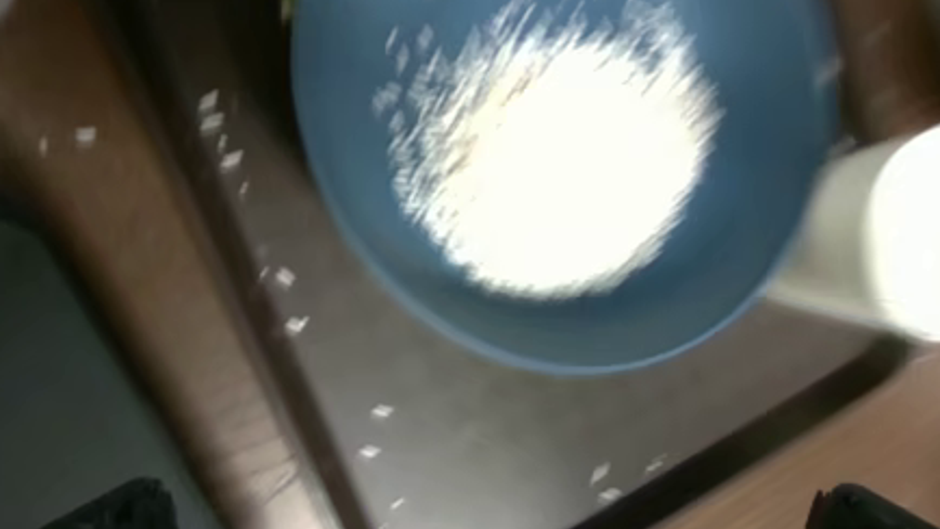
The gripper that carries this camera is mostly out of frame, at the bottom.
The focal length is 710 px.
[INFO] the white cup at (915, 250) left or right of hand: right
[INFO] remaining gripper advance to the white cup at (915, 250): 17 centimetres
